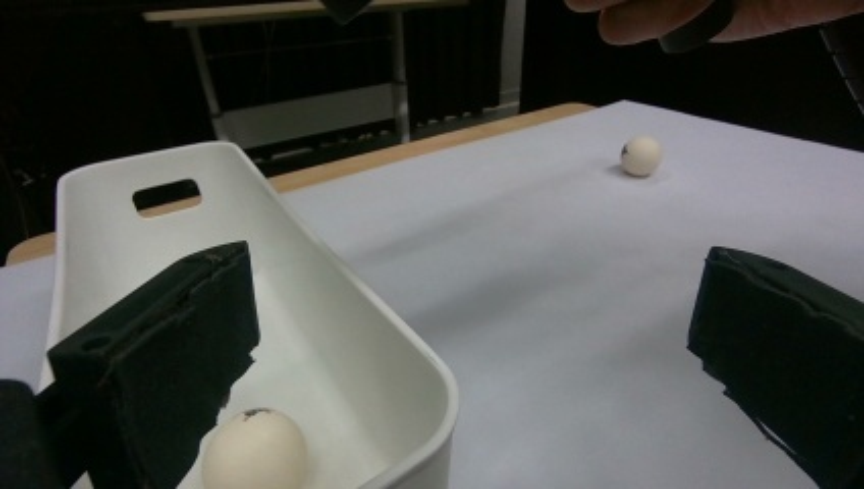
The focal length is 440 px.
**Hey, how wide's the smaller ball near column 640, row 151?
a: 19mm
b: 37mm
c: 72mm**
b

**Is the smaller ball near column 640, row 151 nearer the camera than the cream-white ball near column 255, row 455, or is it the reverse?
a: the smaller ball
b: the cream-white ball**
b

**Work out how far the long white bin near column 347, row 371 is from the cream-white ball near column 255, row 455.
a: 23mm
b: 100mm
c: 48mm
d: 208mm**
c

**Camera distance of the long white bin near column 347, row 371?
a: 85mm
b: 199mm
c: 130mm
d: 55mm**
b

